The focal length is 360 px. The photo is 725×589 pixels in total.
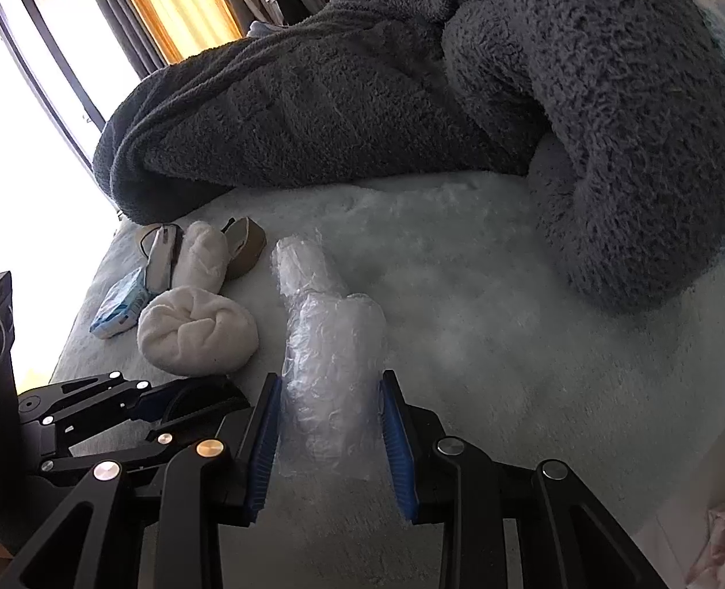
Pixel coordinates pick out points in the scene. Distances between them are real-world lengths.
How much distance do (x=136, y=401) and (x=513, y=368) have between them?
187mm

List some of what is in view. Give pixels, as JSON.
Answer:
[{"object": "clear bubble-wrap roll", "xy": [331, 362]}]

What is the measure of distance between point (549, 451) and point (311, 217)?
0.252 m

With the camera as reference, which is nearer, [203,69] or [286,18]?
[203,69]

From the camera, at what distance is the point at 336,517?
0.120m

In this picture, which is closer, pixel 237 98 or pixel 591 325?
pixel 591 325

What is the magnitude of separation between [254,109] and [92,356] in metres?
0.281

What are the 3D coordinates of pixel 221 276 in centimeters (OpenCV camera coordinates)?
(-9.7, -1.2, 23.0)

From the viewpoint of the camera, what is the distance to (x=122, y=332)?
9.91 inches

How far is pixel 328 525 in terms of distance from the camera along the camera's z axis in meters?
0.118

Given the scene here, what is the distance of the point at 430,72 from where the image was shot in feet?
0.914

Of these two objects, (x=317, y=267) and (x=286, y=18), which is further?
(x=286, y=18)

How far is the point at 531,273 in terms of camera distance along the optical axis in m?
0.174

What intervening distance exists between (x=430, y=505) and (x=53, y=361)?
63.70 inches

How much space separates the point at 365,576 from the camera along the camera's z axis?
0.333ft

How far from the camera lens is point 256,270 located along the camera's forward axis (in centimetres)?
25.8

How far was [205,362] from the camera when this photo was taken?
0.169 m

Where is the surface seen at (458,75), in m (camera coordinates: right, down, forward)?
(0.057, -0.121, 0.166)
